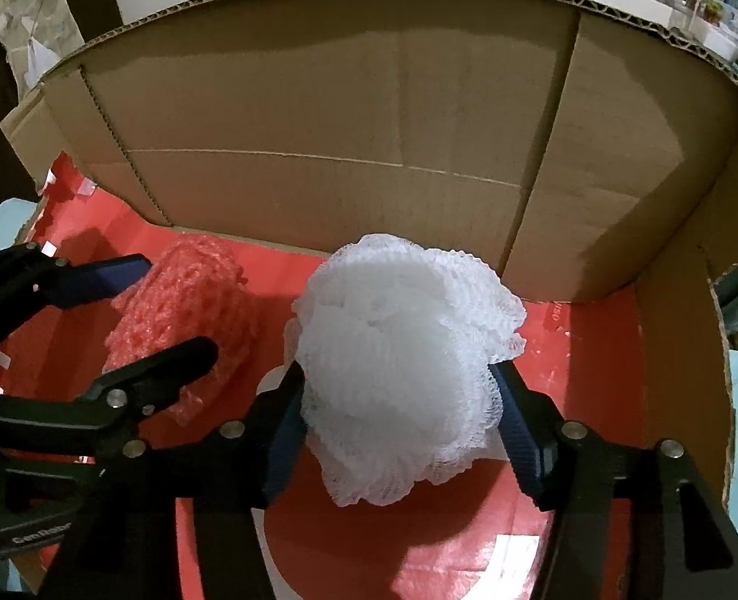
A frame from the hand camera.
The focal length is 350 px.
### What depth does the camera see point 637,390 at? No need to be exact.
0.11 metres

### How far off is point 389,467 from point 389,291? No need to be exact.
0.05 metres

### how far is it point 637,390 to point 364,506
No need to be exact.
0.12 metres

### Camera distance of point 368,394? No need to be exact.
0.10 metres

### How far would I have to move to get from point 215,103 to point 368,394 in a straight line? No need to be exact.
0.12 metres

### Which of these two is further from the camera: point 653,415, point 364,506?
point 364,506

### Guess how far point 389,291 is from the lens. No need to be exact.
0.11 metres

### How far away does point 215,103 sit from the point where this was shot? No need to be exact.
0.11 metres

